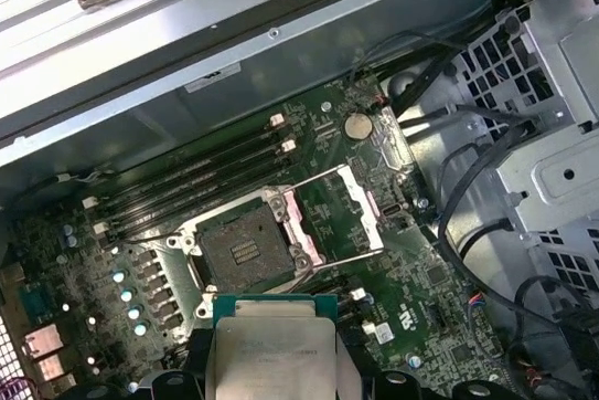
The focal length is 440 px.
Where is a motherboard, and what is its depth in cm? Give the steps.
Position in the image: (303, 198)
Endpoints: (40, 373), (432, 226)
Apparent size = √((432 − 40)² + (373 − 226)²) = 419 px
True size ≈ 29.3 cm
Distance = focal length × true size ÷ apparent size = 440 × 29.3 ÷ 419 = 30.8 cm
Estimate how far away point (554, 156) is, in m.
0.242
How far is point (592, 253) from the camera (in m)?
0.277
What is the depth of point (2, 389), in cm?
26.0
